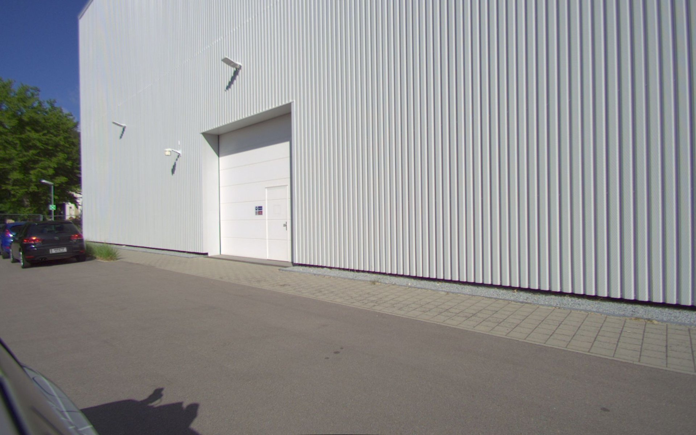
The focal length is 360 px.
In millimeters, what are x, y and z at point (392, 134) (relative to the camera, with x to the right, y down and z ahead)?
(1034, -1661, 7526)

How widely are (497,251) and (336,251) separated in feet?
12.2

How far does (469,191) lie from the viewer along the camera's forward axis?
6459 millimetres

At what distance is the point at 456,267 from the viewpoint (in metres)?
6.62

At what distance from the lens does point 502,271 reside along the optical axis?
608 centimetres

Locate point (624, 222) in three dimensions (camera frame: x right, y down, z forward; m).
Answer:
(3.92, 0.08, 5.02)

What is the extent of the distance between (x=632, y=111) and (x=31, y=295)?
1114 centimetres

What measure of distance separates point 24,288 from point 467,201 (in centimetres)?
999

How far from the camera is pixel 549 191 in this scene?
18.5ft

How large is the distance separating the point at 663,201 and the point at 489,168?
91.5 inches

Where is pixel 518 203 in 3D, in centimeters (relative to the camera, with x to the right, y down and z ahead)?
(288, -20, 591)

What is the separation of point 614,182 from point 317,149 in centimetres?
605

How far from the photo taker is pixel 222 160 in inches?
527

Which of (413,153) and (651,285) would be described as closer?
(651,285)

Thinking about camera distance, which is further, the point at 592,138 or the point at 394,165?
the point at 394,165

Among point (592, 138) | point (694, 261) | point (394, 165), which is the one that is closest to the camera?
point (694, 261)

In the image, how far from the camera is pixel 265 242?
37.9 feet

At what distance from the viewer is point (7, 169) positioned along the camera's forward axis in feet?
104

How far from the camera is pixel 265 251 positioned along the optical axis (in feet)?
38.0

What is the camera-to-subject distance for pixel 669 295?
4.73m

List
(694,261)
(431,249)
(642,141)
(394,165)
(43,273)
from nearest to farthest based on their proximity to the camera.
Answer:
(694,261) → (642,141) → (431,249) → (394,165) → (43,273)

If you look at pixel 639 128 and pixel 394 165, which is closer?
pixel 639 128

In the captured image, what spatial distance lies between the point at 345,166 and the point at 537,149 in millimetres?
4041
